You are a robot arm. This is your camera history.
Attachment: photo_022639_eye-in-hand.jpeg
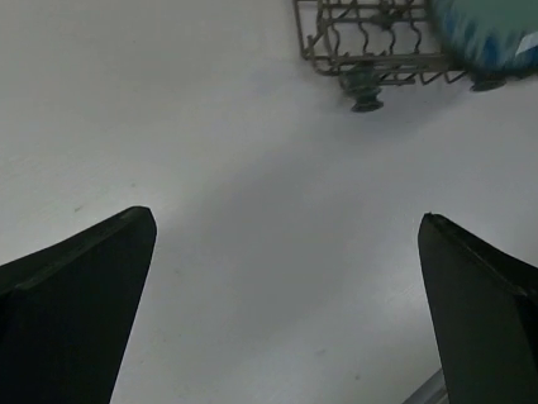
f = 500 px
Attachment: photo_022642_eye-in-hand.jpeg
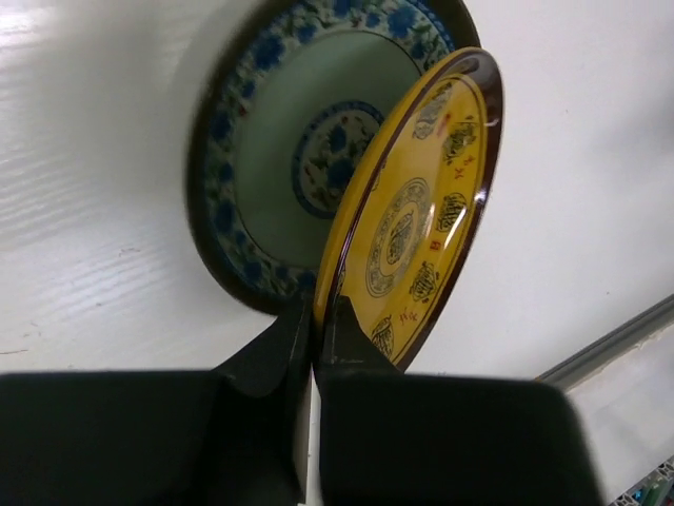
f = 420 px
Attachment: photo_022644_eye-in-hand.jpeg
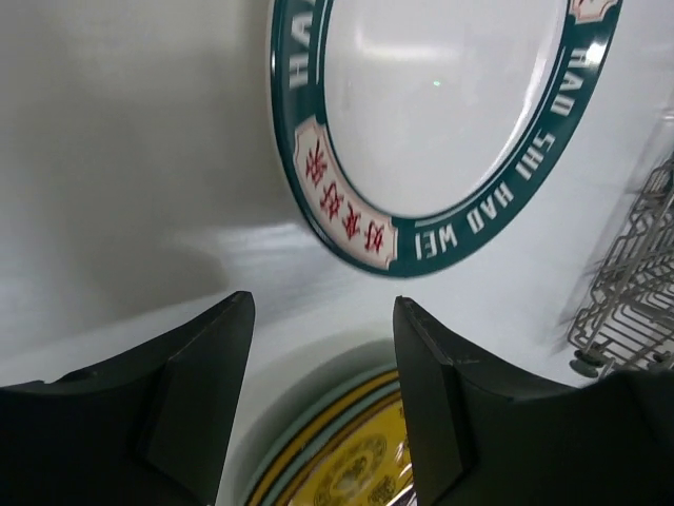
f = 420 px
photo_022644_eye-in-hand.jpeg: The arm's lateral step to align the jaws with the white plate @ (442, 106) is 49 millimeters to the right.
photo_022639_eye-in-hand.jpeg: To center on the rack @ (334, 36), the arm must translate right.
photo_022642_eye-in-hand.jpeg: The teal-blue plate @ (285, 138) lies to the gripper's left.
